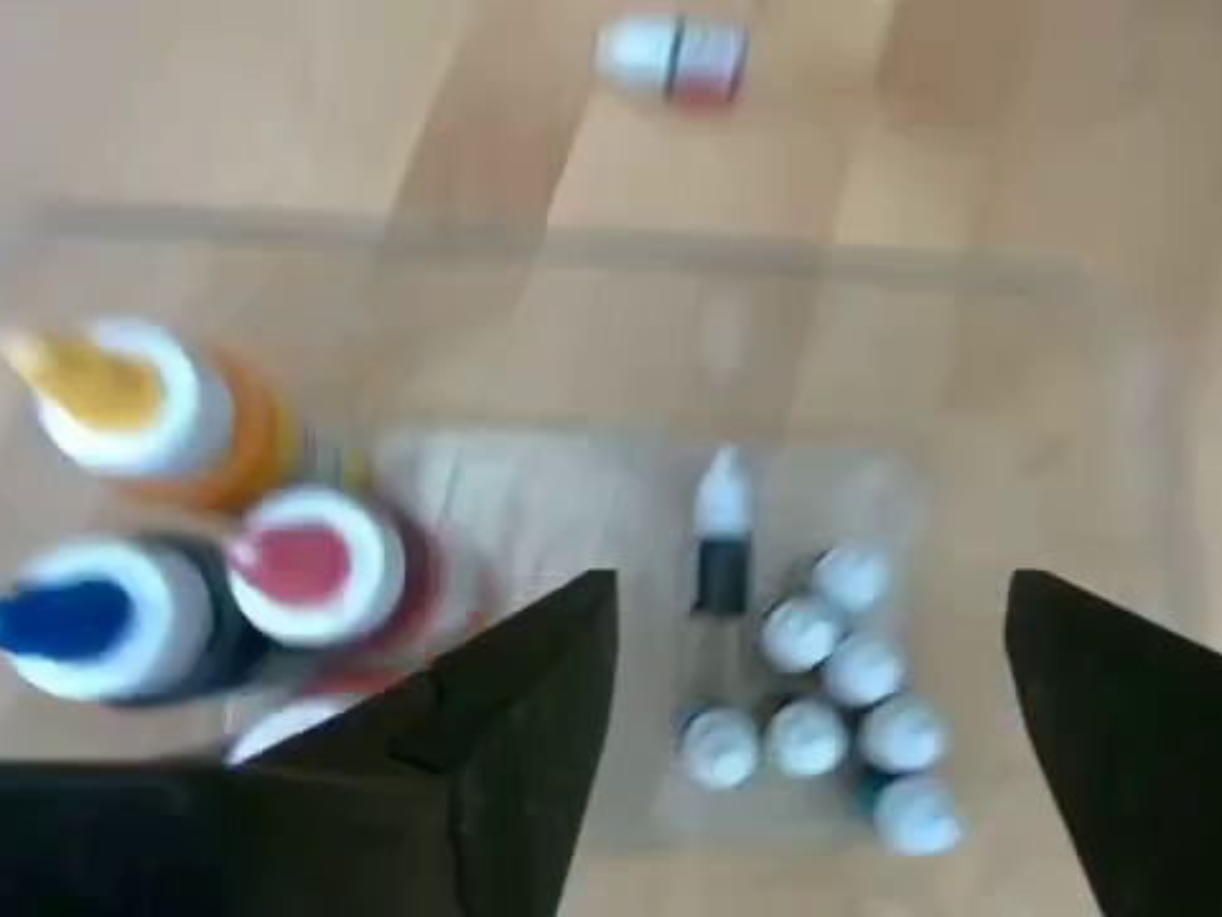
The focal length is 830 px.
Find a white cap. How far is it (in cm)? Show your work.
Pixel: (899, 734)
Edge pixels: (874, 709), (930, 765)
Apparent size = √((930 − 874)² + (765 − 709)²) = 79 px
Real size ≈ 2.0 cm
Depth = focal length × real size / apparent size = 830 × 2.0 / 79 = 21.0 cm
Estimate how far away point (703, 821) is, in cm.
24.4
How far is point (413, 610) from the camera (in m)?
0.166
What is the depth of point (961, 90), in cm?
30.8
